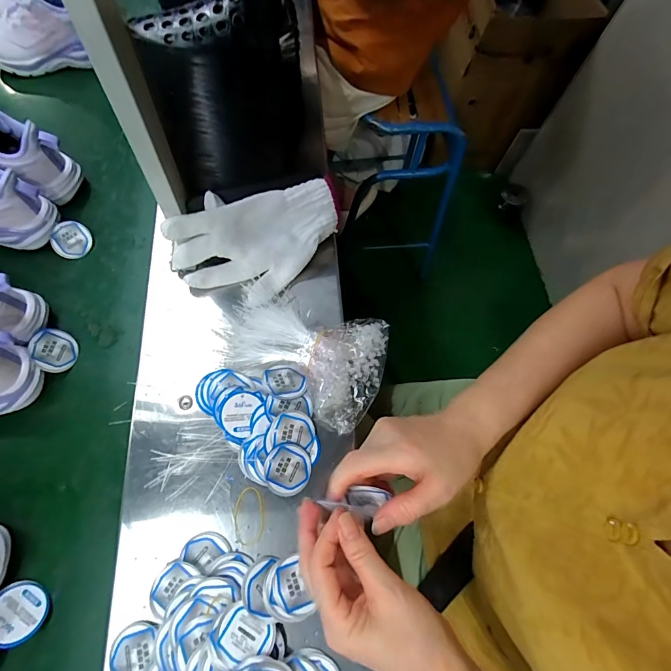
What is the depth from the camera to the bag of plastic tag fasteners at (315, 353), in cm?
42.0
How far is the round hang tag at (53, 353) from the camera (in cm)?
43.7
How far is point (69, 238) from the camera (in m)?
0.50
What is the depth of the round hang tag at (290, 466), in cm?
37.4
